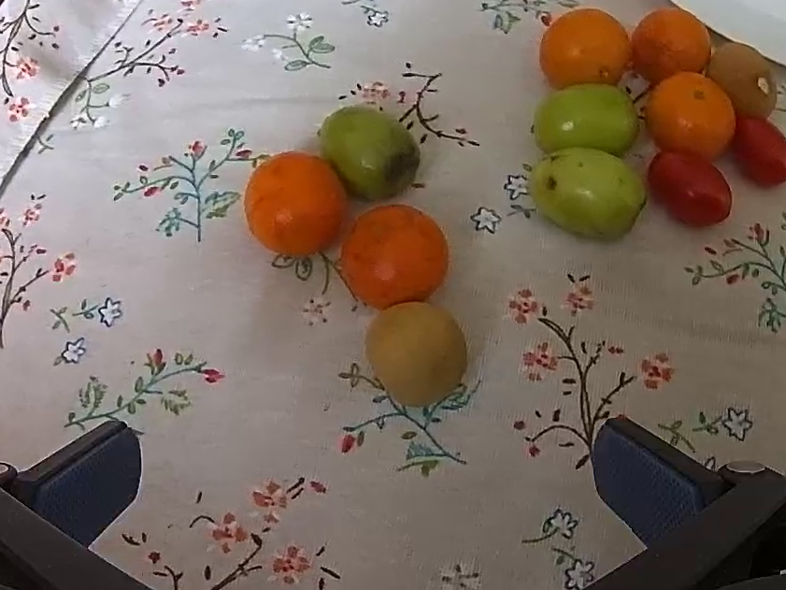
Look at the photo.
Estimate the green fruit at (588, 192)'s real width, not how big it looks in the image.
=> The green fruit at (588, 192) has a width of 4cm.
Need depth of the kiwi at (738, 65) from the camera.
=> The kiwi at (738, 65) appears at a camera distance of 22cm.
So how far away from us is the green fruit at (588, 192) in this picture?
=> The distance from the camera to the green fruit at (588, 192) is 20cm.
